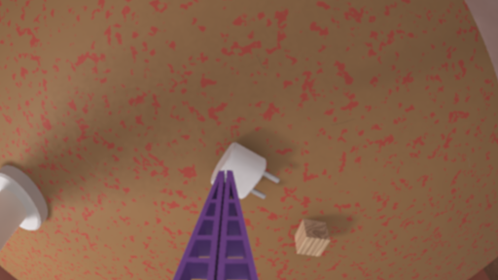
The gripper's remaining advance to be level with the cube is 3.4 cm.
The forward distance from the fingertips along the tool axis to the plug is 3.9 cm.
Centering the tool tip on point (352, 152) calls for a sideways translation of 9.9 cm to the right.
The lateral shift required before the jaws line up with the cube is 7.1 cm to the right.
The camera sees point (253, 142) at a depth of 20.3 cm.
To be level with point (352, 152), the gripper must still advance 5.9 cm.
